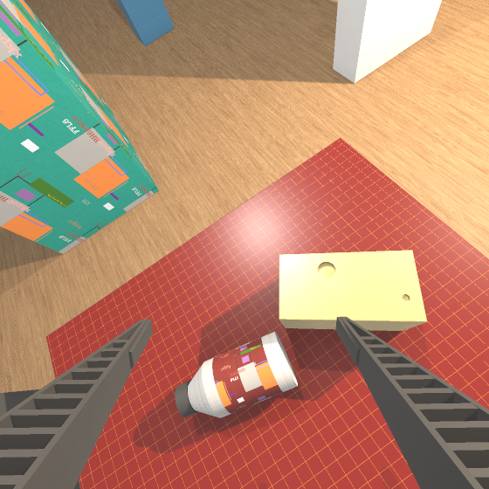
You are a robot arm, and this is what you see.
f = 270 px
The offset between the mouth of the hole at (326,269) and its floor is 0.5 cm.
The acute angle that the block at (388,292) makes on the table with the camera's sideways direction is 3°.
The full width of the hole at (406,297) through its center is 0.6 cm.
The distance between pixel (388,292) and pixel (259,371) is 13.4 cm.
